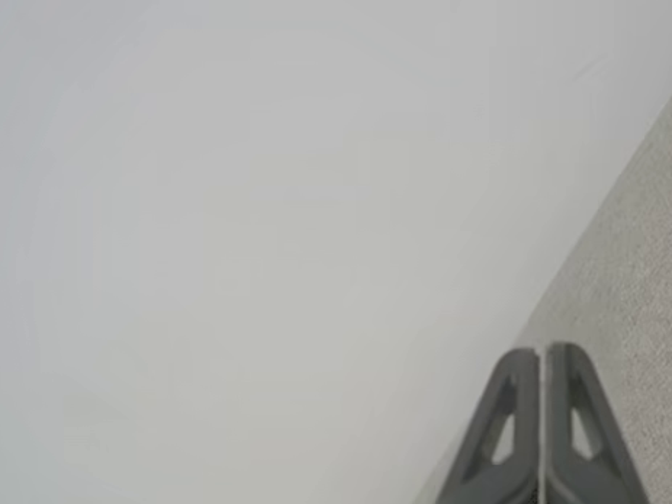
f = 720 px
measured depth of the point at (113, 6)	21.3 inches
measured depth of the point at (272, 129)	22.0 inches
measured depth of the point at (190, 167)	22.7 inches
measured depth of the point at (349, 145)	22.0 inches
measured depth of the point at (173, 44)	21.4 inches
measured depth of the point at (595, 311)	13.8 inches
